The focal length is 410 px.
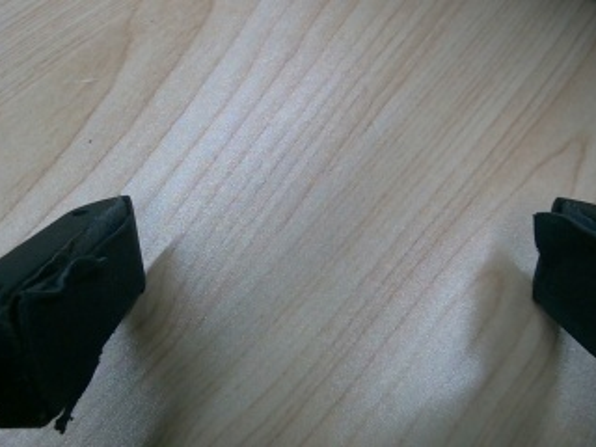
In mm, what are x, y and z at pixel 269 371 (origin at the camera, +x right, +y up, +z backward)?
(-6, -32, -88)

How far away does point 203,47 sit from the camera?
124mm

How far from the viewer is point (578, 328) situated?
74mm

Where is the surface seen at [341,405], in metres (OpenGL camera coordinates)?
(0.009, -0.038, -0.085)

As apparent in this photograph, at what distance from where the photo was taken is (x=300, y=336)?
3.56 inches

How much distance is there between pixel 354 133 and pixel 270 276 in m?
0.046

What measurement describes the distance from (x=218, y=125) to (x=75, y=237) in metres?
0.056

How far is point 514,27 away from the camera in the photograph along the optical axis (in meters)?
0.125

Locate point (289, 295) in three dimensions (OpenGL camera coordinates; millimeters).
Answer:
(-2, -17, -94)

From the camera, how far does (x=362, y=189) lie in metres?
0.104

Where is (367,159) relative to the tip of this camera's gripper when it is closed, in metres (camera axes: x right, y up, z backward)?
(0.011, 0.013, 0.000)

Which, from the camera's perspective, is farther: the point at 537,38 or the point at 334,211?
the point at 537,38

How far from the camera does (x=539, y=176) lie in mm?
105

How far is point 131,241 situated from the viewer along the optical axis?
8.0 centimetres

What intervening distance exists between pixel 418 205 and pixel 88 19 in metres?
0.117

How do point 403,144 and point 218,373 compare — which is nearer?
point 218,373

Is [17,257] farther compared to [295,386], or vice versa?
[295,386]

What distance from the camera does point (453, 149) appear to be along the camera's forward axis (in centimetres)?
10.8

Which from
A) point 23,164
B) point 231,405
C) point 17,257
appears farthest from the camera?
point 23,164

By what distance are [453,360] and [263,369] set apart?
42 millimetres

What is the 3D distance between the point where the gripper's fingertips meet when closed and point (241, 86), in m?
0.044

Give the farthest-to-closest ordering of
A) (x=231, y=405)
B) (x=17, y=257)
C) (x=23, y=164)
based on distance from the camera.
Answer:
1. (x=23, y=164)
2. (x=231, y=405)
3. (x=17, y=257)

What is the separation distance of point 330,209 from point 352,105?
33mm

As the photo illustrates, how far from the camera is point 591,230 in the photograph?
0.230ft

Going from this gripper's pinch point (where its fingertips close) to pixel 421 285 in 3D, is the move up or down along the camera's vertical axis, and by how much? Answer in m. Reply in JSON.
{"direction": "down", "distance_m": 0.019}

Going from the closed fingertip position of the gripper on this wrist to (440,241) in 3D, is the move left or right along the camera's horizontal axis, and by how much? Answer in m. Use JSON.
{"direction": "right", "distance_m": 0.027}

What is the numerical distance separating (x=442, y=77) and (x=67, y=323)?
11.2 cm
